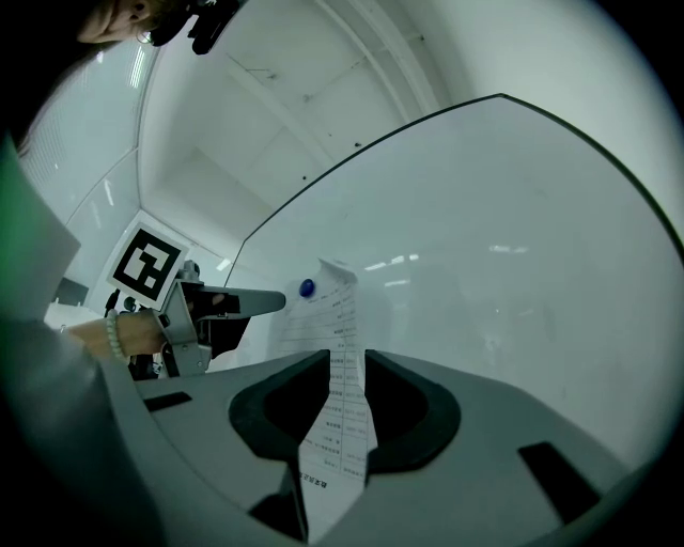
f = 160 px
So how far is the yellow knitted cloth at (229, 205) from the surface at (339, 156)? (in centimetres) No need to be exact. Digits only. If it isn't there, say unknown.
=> unknown
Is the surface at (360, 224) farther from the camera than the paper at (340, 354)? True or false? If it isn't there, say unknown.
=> true
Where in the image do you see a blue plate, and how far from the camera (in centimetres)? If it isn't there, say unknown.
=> unknown
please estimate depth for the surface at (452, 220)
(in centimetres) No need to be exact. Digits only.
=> 15
